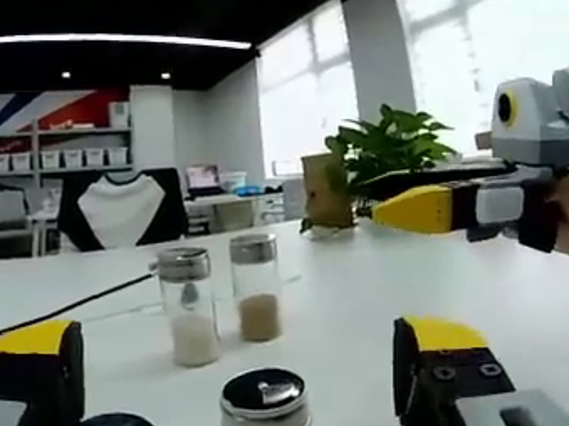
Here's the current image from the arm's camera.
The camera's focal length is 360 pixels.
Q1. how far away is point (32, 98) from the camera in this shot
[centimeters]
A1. around 404.1 cm

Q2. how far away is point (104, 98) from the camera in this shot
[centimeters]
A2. around 464.4 cm

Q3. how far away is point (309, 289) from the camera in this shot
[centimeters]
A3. around 59.2 cm

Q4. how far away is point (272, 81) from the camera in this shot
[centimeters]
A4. around 420.5 cm

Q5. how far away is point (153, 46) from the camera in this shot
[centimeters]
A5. around 431.9 cm

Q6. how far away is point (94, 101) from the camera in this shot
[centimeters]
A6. around 456.1 cm

